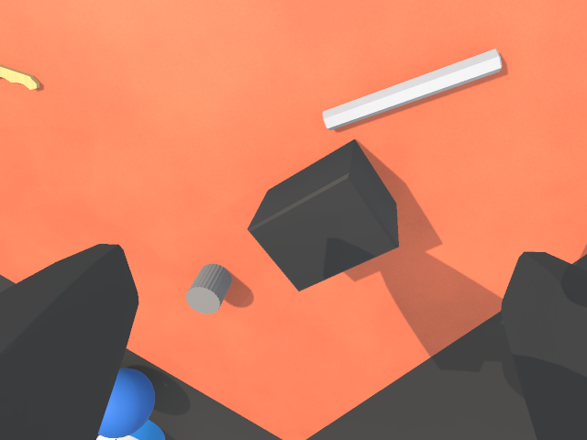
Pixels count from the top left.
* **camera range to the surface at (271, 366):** 252 millimetres
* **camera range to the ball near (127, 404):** 248 millimetres
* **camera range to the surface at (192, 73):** 170 millimetres
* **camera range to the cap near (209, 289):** 203 millimetres
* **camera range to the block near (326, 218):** 151 millimetres
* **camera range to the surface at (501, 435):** 248 millimetres
